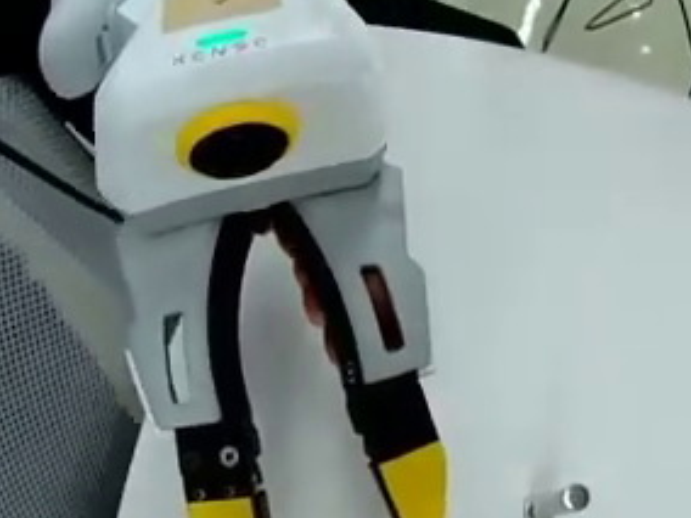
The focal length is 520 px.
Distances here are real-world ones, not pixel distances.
The distance from the point at <500, 263> to the point at <305, 409> is 143 mm.
Relative to the camera, the point at <524, 358> sits at a depth of 265 mm.
The point at <572, 409> is at a depth of 245 mm.
In this image, the depth of the point at <500, 263> is roughly 301 mm.
The estimated depth of the point at <57, 224> from the camera is 248 mm.
